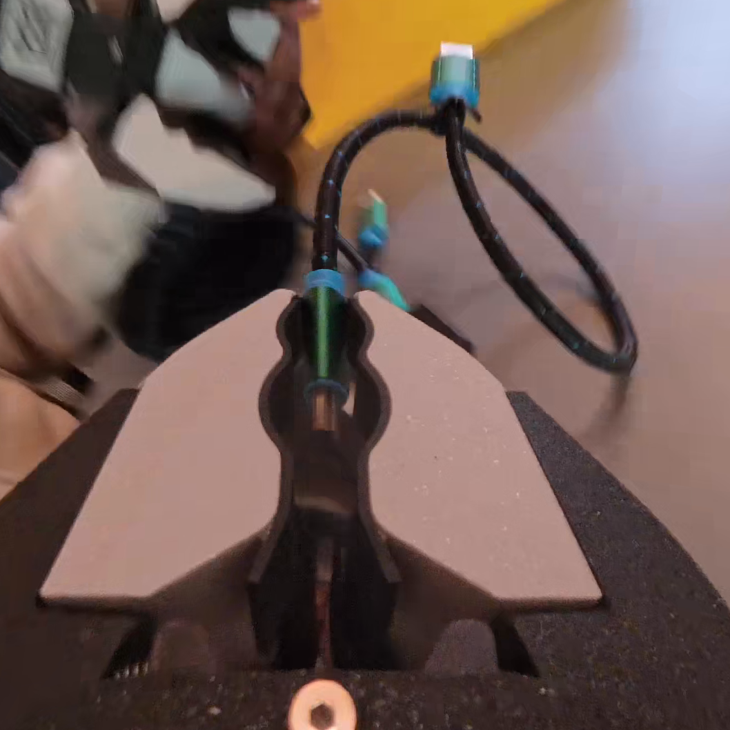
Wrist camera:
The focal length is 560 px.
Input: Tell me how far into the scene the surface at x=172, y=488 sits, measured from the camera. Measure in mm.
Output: ~77 mm.
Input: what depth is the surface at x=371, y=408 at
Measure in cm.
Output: ~9.9 cm.
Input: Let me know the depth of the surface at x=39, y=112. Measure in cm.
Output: ~80.9 cm.
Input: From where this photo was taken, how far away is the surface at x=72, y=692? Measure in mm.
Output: ~55 mm.
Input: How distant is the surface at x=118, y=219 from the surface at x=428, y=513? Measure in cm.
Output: ~31.2 cm.
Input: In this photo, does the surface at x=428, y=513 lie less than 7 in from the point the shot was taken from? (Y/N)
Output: Y.
